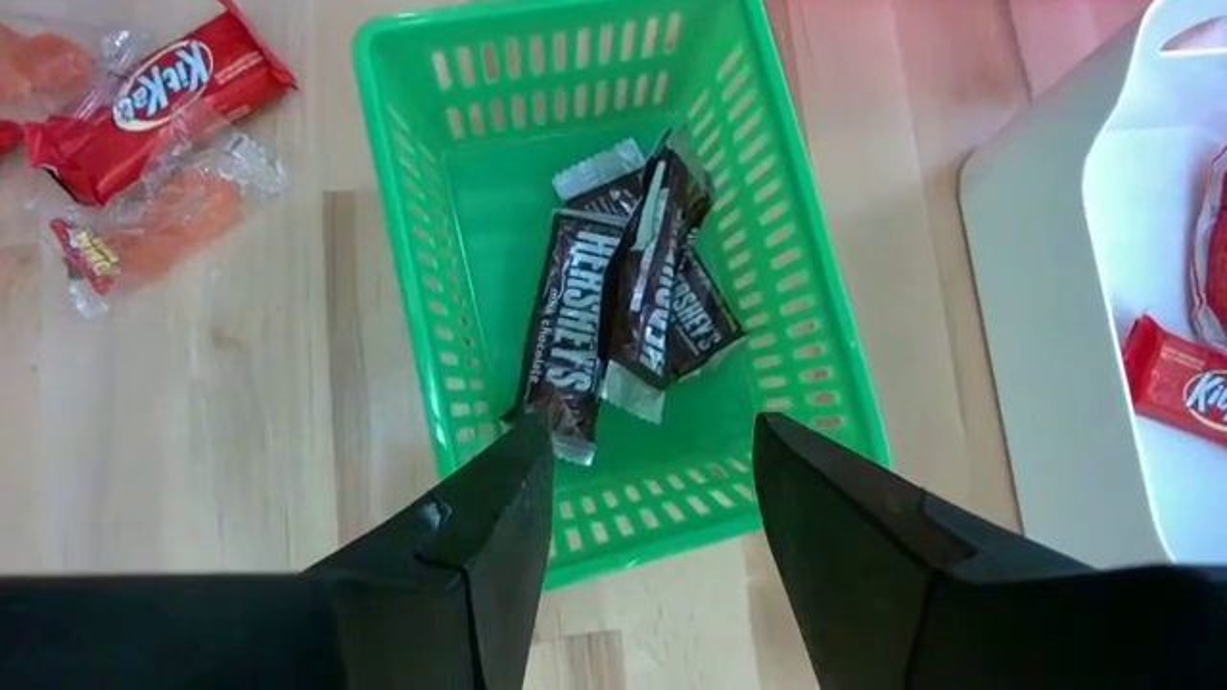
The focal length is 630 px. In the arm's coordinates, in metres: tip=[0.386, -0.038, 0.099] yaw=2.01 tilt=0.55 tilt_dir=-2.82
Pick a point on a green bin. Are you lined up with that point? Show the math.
Green bin: pixel (415, 250)
Spot straight below the gripper: (621, 454)
Error right in the image ≈ -0.058 m
Error up in the image ≈ 0.051 m
Image right, in the arm's axes = (cos(yaw), sin(yaw)) = (cos(2.01), sin(2.01)) = (-0.425, 0.905)
Image up, in the arm's axes = (-sin(yaw), cos(yaw)) = (-0.905, -0.425)
Move = error right × image right + error up × image up = -0.058 × (-0.425, 0.905) + 0.051 × (-0.905, -0.425) = (-0.022, -0.074) m
Target = tip + move = (0.386, -0.038) + (-0.022, -0.074) = (0.364, -0.112) m
Distance to move = √((-0.022)² + (-0.074)²) = 0.077 m
Lined up (within 0.02 m)? 0.077 ≥ 0.02, so no
